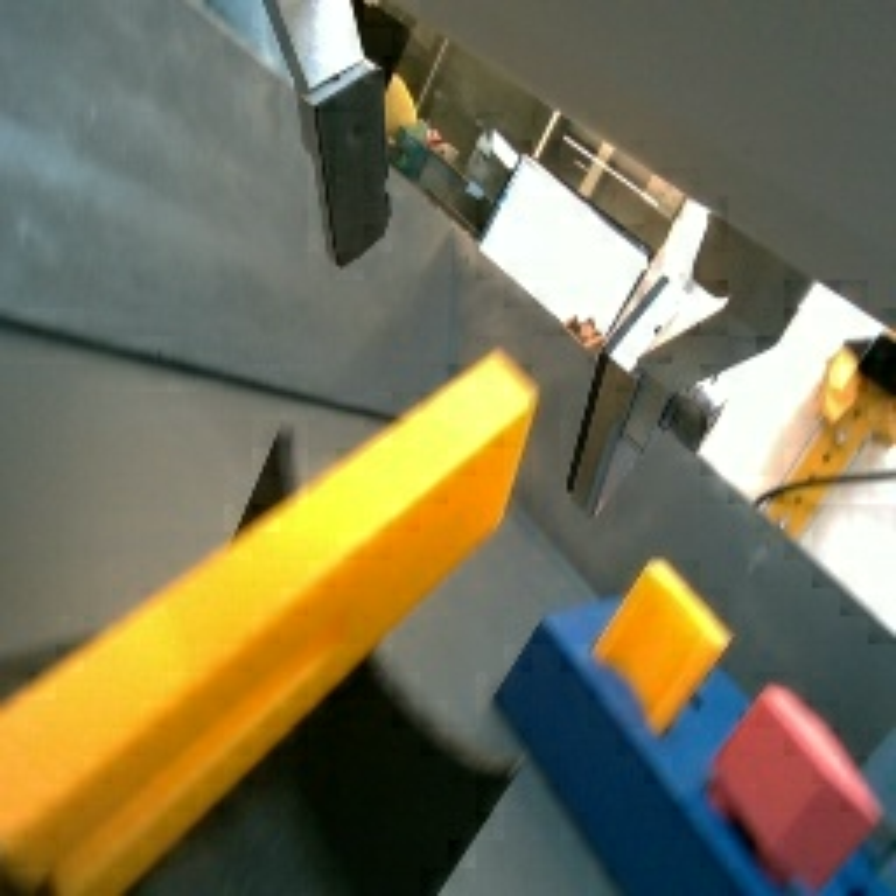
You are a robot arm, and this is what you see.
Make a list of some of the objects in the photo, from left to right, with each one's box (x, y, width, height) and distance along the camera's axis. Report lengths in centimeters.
- long yellow block: [0, 354, 536, 542]; 10.3 cm
- white board: [483, 158, 165, 174]; 223.0 cm
- blue tray: [497, 602, 395, 294]; 26.5 cm
- small yellow block: [595, 560, 137, 175]; 30.2 cm
- white board: [700, 284, 196, 350]; 58.5 cm
- red block: [710, 686, 172, 203]; 25.0 cm
- long yellow block: [766, 346, 130, 193]; 51.4 cm
- small yellow block: [822, 346, 39, 78]; 51.7 cm

